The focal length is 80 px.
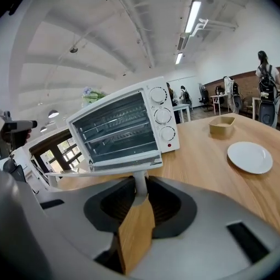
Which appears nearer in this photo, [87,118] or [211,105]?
[87,118]

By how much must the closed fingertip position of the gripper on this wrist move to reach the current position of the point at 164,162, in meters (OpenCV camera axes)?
(0.092, 0.031, 0.172)

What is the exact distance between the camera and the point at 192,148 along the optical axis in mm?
293

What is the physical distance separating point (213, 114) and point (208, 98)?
228.5cm

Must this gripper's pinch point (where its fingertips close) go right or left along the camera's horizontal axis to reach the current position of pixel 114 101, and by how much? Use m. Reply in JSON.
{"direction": "left", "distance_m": 0.081}

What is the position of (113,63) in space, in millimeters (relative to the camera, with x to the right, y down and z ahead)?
(-1466, -4146, 3364)

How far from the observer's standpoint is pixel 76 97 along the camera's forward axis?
203.31 inches

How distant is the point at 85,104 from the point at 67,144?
381.94 inches

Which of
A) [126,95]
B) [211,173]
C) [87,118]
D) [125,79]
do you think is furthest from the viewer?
[125,79]

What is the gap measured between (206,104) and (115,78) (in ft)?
23.41

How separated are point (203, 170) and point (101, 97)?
0.47 meters

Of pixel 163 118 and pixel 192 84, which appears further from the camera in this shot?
pixel 192 84

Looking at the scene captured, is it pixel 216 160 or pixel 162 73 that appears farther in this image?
pixel 162 73

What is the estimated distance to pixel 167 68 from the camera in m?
4.41

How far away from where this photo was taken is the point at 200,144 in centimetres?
29.3

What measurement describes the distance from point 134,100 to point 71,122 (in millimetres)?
287

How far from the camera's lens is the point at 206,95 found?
13.508 feet

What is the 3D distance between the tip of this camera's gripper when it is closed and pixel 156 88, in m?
0.23

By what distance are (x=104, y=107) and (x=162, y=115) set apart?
0.20 m

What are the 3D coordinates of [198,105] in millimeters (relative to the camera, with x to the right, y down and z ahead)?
(4340, -2570, 5094)

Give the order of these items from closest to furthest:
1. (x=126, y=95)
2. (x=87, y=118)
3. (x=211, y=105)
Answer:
(x=126, y=95)
(x=87, y=118)
(x=211, y=105)

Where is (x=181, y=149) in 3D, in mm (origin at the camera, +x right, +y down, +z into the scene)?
(165, 41, 310)

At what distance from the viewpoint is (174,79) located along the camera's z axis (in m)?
4.68

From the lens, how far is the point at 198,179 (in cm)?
17.2

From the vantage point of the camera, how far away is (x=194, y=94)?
4.78 metres

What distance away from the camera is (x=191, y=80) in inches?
171.61

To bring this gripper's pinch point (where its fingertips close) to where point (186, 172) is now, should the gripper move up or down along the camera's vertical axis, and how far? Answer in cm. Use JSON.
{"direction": "down", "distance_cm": 4.5}
